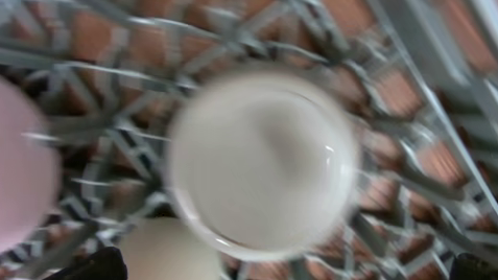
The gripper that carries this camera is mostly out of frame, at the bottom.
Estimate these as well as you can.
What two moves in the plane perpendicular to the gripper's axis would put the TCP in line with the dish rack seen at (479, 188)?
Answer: 151 mm to the right, 75 mm down
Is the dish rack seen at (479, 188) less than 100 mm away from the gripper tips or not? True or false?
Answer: false
